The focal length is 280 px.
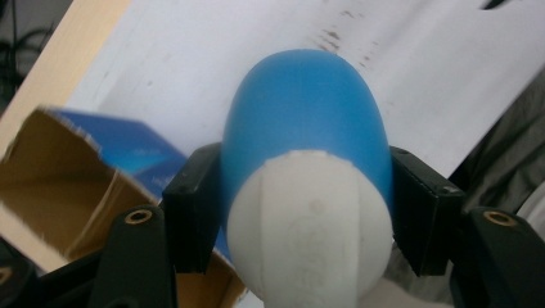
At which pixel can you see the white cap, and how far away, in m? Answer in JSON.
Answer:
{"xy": [309, 225], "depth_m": 0.057}

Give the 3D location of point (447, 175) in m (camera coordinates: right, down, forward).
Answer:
(0.235, 0.028, 0.373)

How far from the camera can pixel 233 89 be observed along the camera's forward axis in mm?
393

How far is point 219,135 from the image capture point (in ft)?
1.309

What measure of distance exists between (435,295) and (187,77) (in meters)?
0.570

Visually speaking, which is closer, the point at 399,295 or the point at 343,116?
the point at 343,116

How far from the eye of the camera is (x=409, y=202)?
82mm

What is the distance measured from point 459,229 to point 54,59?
55.3cm

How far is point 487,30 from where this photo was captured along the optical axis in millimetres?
357

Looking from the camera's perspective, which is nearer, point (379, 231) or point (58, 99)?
point (379, 231)

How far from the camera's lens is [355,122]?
0.079 metres

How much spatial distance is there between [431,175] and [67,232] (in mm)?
327

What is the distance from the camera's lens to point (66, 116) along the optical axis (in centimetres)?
26.1

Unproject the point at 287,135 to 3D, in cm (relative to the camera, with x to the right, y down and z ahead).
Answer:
(0.4, -0.5, 7.3)

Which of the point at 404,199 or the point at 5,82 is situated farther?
the point at 5,82

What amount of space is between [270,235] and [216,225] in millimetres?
38

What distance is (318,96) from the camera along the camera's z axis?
8.0 centimetres

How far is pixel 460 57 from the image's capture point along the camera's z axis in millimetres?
362
